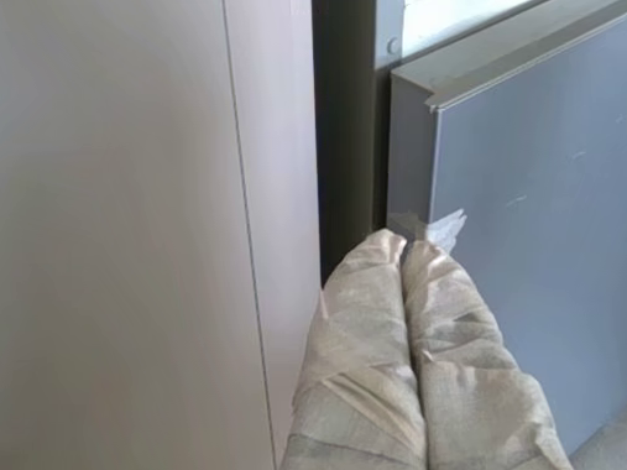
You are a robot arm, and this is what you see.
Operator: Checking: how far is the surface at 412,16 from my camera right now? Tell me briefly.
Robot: That's 0.575 metres.
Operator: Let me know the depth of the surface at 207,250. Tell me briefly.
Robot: The surface at 207,250 sits about 0.579 metres away.
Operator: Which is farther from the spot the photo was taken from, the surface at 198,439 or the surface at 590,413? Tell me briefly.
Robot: Probably the surface at 590,413.
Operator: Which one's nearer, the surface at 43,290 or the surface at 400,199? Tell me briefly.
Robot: The surface at 43,290 is closest.
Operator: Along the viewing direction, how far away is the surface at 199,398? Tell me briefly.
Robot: 0.660 metres from the camera.
